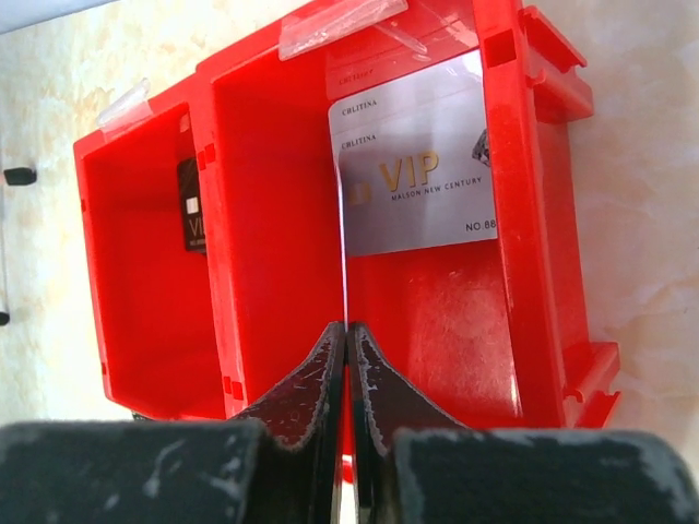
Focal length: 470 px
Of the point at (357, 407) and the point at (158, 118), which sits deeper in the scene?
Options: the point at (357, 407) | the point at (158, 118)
the point at (158, 118)
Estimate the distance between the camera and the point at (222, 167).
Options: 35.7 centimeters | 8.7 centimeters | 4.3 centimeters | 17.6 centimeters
17.6 centimeters
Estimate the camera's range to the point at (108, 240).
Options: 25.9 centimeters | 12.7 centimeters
25.9 centimeters
